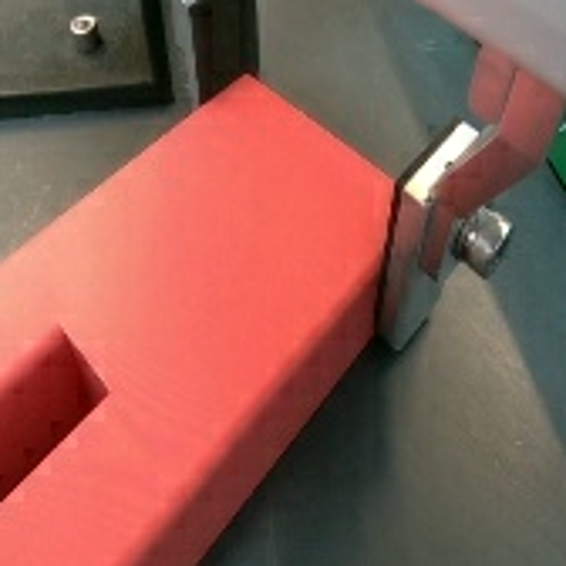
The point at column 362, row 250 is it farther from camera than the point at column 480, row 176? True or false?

True

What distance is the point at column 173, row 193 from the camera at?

137 millimeters

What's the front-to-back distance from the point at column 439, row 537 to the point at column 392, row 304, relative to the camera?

21 millimeters

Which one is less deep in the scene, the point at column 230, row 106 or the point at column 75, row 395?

The point at column 75, row 395

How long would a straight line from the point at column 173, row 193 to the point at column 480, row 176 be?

74 millimeters

